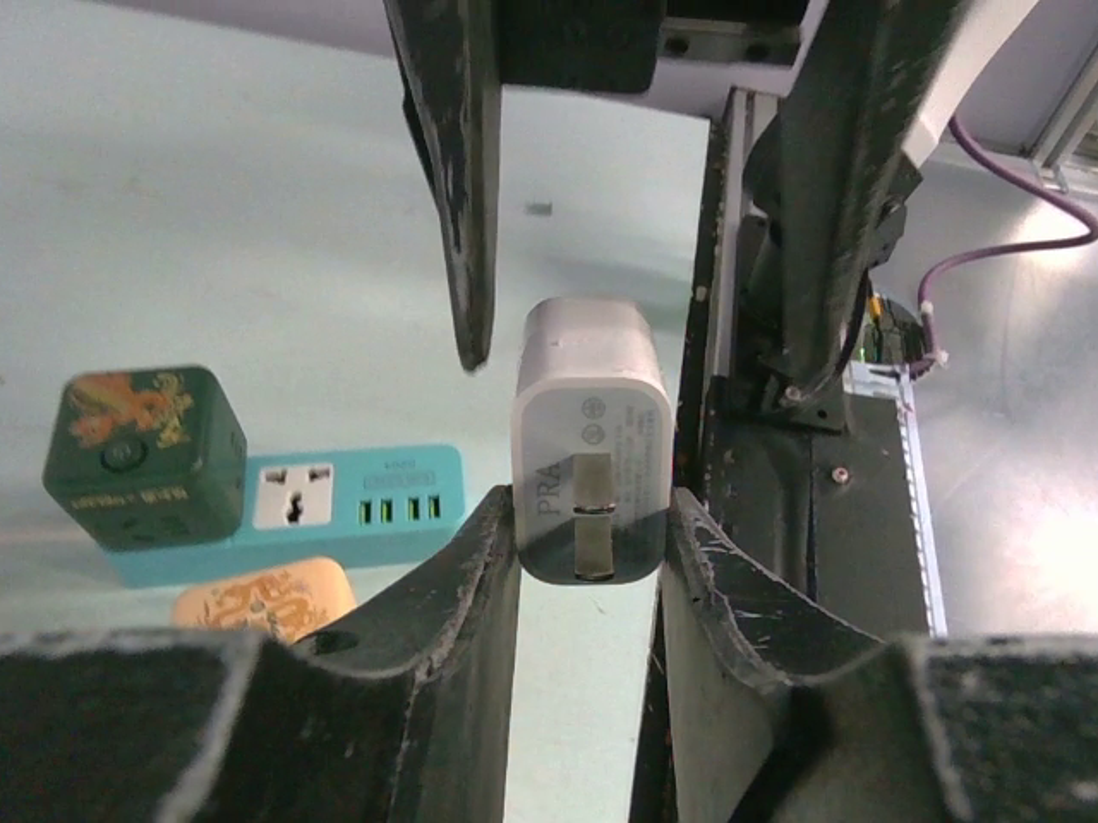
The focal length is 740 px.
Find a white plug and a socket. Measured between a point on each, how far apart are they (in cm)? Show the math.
White plug: at (589, 410), depth ≈ 12.0 cm
Socket: at (362, 506), depth ≈ 34.3 cm
Gap in the image plane ≈ 11.9 cm
Depth gap = 34.3 − 12.0 = 22.3 cm
Straight-line distance = √(gap in the image plane² + depth gap²) = √(11.9² + 22.3²) = 25.3 cm
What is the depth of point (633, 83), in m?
0.178
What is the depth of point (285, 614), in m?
0.247
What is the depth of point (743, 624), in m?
0.079
